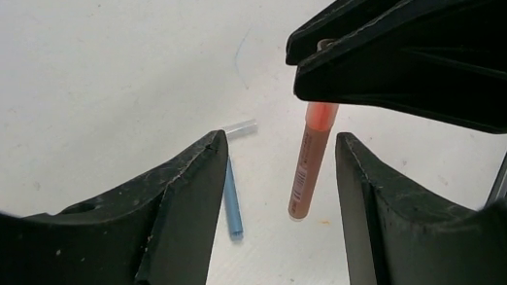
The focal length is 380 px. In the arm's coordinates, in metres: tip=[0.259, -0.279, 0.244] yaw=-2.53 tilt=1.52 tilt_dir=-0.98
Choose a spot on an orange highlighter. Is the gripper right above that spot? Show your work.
Orange highlighter: at (321, 113)
Spot straight below the gripper: (280, 139)
Offset right in the image ≈ 0.013 m
Offset up in the image ≈ 0.008 m
Image right, in the arm's axes = (cos(yaw), sin(yaw)) = (cos(-2.53), sin(-2.53)) = (-0.819, -0.574)
Image up, in the arm's axes = (-sin(yaw), cos(yaw)) = (0.574, -0.819)
Move = offset right · image right + offset up · image up = 0.013 · (-0.819, -0.574) + 0.008 · (0.574, -0.819) = (-0.006, -0.014) m
Target = tip + move = (0.259, -0.279) + (-0.006, -0.014) = (0.253, -0.293) m
Distance to move = √((-0.006)² + (-0.014)²) = 0.015 m
Lined up (within 0.02 m)? 0.015 < 0.02, so yes
